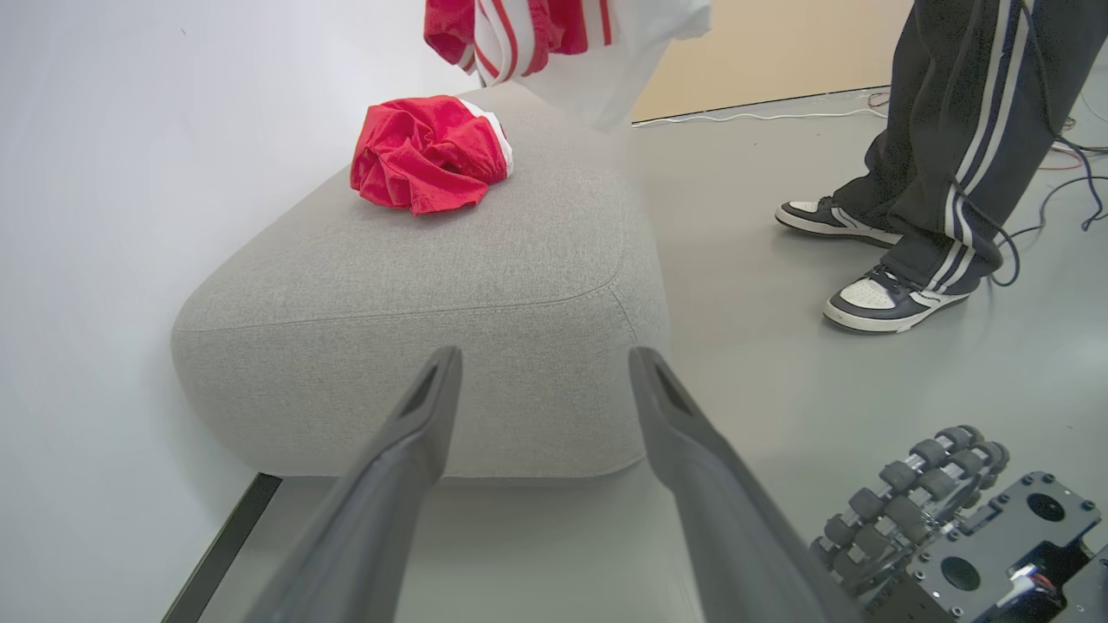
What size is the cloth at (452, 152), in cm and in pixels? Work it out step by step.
Physical size ≈ 17.0 cm
Endpoints: (353, 160), (510, 149)
Size in pixels = √((510 - 353)² + (160 - 149)²) = 157 px
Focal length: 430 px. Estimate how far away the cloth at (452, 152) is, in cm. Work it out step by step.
Depth = focal length · physical size / size in pixels = 430 · 17.0 / 157 = 46.6 cm
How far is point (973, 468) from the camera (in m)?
0.302
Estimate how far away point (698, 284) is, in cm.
85.6
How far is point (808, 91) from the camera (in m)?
1.633
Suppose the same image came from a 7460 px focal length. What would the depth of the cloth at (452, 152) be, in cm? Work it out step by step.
Depth = focal length · physical size / size in pixels = 7460 · 17.0 / 157 = 807.8 cm
